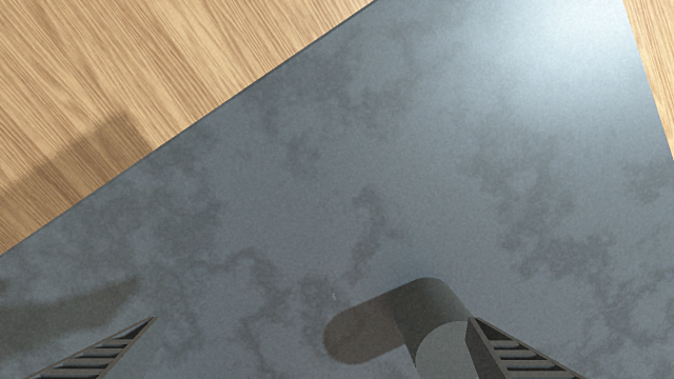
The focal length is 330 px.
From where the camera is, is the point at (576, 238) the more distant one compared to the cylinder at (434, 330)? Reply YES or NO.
YES.
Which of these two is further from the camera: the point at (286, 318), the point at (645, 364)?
The point at (645, 364).
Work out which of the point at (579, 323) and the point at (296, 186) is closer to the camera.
The point at (296, 186).
